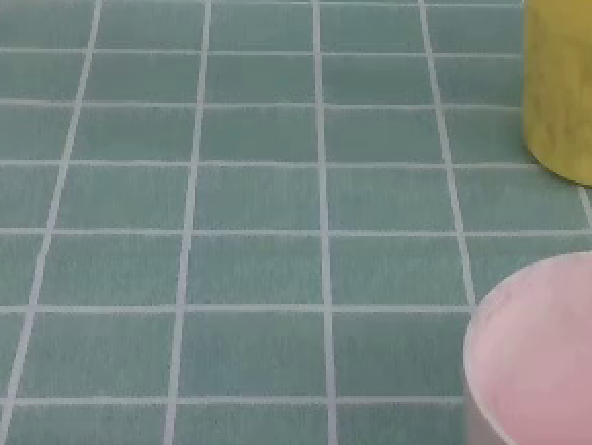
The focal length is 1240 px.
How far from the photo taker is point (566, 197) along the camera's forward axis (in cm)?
48.4

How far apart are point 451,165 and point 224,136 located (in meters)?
0.09

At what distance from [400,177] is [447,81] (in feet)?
0.25

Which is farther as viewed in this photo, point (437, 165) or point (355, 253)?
point (437, 165)

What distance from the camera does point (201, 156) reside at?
50.3 cm

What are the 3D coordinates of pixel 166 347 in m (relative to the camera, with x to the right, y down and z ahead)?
(-0.043, 0.042, 0.415)

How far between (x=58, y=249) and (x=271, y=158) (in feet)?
0.32

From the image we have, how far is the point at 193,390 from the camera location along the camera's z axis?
399 millimetres

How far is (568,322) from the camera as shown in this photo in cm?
32.2

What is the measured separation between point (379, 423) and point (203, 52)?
0.782 feet

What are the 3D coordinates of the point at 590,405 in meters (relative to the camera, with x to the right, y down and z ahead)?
(0.081, 0.050, 0.337)

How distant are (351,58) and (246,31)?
53 mm

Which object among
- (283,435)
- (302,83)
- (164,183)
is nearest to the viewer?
(283,435)

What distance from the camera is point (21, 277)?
1.451ft

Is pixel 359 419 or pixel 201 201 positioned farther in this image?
pixel 201 201

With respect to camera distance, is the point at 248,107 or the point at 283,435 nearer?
the point at 283,435

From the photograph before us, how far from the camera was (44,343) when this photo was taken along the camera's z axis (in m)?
0.42

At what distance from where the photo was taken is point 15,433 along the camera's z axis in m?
0.38

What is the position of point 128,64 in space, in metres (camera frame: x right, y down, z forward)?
(-0.074, -0.070, 0.558)

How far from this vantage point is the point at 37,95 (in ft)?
1.76

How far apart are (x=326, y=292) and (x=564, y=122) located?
4.53 inches

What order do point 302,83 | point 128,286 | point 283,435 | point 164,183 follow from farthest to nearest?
point 302,83, point 164,183, point 128,286, point 283,435

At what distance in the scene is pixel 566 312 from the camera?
12.57 inches
